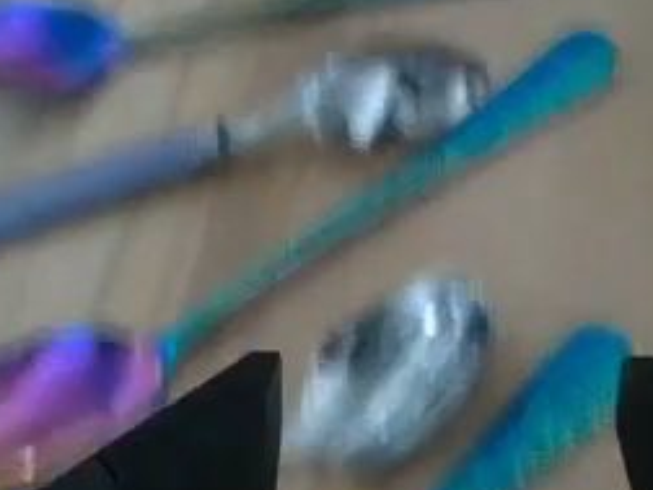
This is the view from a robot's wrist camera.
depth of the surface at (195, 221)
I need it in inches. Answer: 9.3
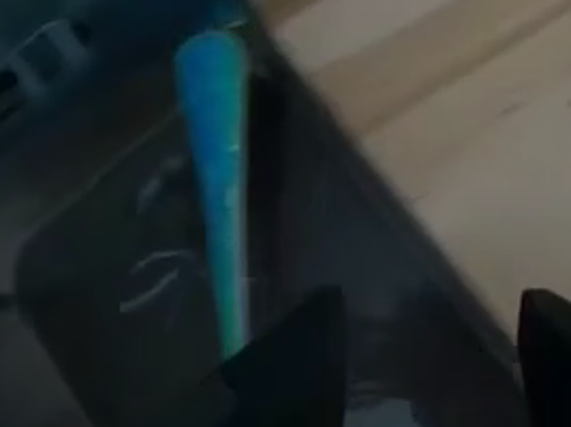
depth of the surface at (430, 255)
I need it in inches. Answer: 8.6
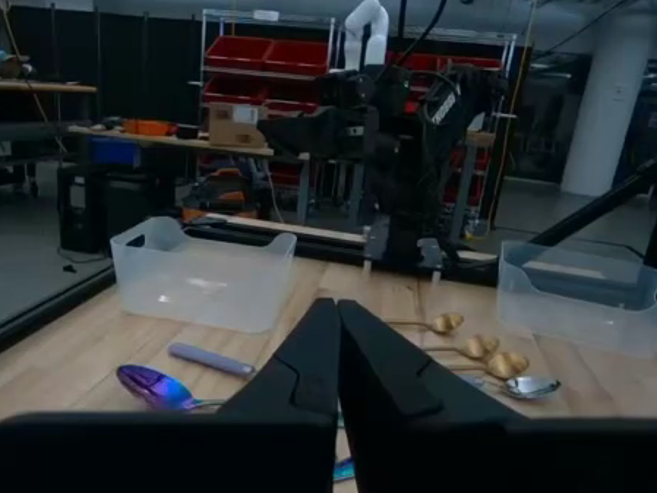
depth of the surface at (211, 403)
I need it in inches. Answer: 15.4
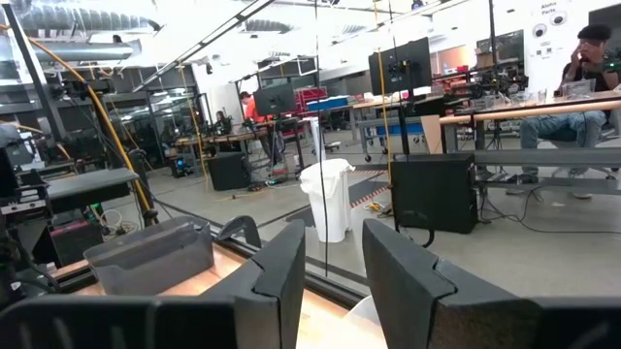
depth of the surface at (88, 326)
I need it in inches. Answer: 1.4
